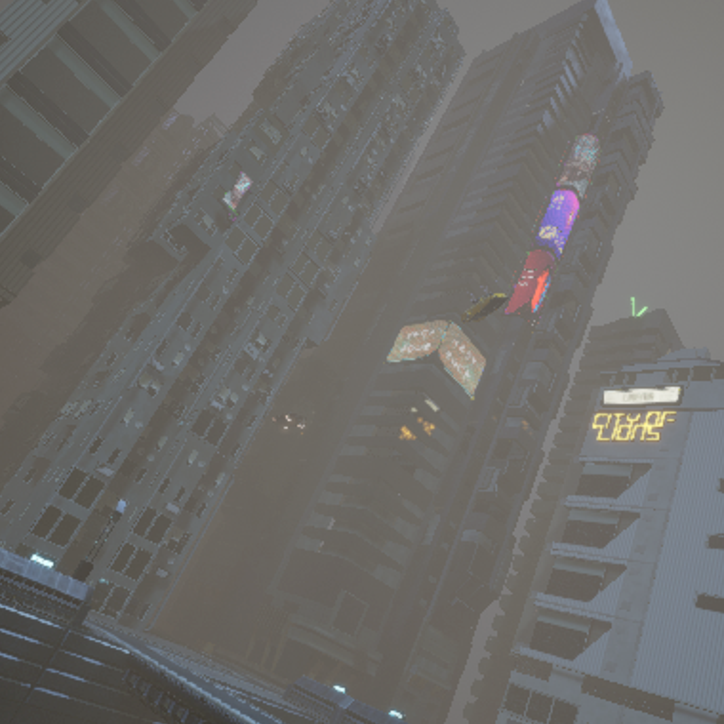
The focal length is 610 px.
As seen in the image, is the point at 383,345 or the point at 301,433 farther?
the point at 383,345

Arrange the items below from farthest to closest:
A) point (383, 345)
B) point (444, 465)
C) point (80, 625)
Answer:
point (383, 345) > point (444, 465) > point (80, 625)

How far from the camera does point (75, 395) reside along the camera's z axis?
5546 centimetres

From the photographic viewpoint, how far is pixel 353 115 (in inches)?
2678

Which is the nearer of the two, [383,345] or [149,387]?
[149,387]

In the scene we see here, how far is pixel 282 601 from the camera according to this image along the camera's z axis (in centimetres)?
6212

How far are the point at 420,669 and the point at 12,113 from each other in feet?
196

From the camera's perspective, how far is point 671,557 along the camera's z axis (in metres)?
55.3

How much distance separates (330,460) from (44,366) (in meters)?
30.9

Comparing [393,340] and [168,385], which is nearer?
[168,385]

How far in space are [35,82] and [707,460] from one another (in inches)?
2637

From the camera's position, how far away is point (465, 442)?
2878 inches

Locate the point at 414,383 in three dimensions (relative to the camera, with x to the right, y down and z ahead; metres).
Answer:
(6.38, 2.91, 71.64)

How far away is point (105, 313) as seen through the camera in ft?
210

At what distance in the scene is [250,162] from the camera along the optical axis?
193 ft

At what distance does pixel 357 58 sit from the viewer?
6694 centimetres

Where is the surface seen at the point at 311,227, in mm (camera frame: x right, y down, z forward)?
(-4551, -12435, 60961)

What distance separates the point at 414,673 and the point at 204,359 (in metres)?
38.1

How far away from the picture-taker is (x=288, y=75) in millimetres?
72963

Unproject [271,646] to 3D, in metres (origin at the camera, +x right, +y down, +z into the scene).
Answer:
(-8.96, 28.68, 59.02)

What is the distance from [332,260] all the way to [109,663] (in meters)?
43.0

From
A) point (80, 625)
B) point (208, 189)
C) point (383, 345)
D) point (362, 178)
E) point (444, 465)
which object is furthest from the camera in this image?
point (383, 345)

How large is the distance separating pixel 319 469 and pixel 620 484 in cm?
3439
